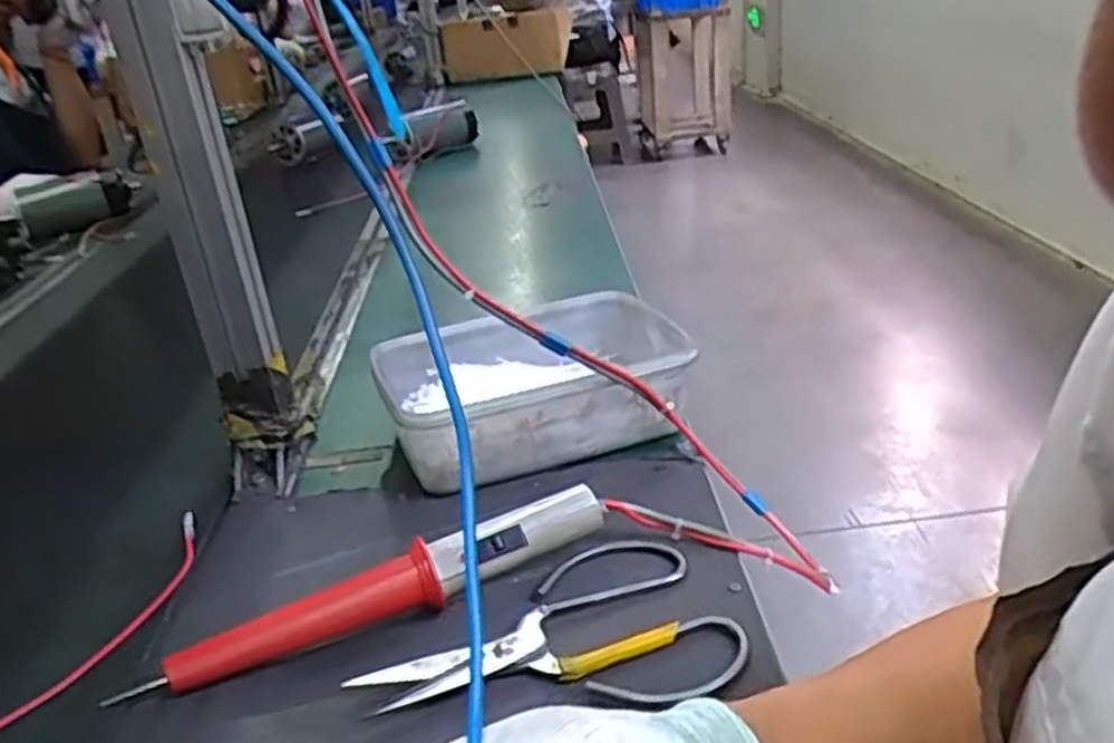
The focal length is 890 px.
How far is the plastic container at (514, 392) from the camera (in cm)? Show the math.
Endpoints: (394, 425), (698, 349)
True span ~ 23.6 cm
Apparent span = sqrt((698 - 394)**2 + (425 - 349)**2) = 313 px
Distance from the camera = focal length * true span / apparent span = 890 * 23.6 / 313 = 67.1 cm
